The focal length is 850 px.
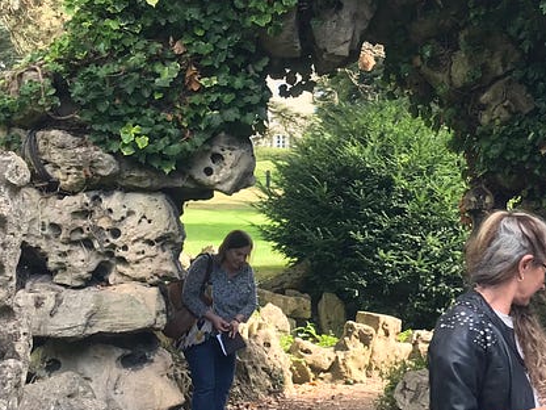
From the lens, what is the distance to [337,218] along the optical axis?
12304mm

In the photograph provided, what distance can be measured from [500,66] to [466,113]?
57 cm

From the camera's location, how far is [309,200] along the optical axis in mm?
12518

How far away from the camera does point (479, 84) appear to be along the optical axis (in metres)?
6.83

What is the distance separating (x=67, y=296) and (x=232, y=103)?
1.80 metres

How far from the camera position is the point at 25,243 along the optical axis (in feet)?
20.7

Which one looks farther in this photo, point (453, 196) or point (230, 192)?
point (453, 196)

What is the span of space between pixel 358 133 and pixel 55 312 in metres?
6.99

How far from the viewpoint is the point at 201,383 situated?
7.11m

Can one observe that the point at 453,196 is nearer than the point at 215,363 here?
No

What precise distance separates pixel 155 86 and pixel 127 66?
9.3 inches

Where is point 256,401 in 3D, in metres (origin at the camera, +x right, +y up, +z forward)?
(-0.15, -2.09, 9.30)

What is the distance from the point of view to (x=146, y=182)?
21.4 feet

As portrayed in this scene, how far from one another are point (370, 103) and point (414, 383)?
22.3 ft

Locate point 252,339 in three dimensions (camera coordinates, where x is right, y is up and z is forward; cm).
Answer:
(-20, -149, 965)

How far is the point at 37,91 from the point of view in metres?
6.37

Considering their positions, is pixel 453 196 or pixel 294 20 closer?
pixel 294 20

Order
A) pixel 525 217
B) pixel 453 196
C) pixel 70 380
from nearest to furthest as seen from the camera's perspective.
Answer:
1. pixel 525 217
2. pixel 70 380
3. pixel 453 196

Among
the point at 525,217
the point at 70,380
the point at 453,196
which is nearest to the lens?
the point at 525,217

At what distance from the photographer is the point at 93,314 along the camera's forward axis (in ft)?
20.4

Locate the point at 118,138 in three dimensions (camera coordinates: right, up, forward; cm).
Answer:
(-110, 49, 639)

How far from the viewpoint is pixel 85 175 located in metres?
6.43

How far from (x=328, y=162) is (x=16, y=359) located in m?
8.77
